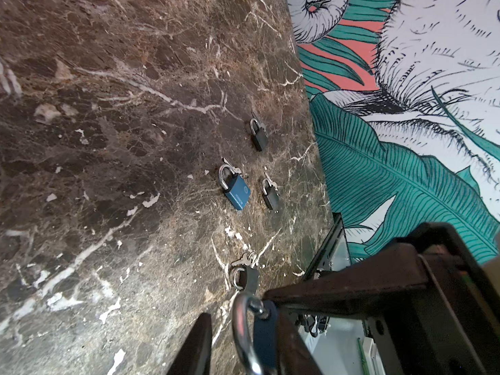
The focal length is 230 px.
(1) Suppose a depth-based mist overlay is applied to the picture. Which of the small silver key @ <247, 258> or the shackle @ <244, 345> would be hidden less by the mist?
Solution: The shackle
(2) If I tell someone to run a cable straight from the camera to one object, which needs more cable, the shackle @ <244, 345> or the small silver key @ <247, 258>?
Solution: The small silver key
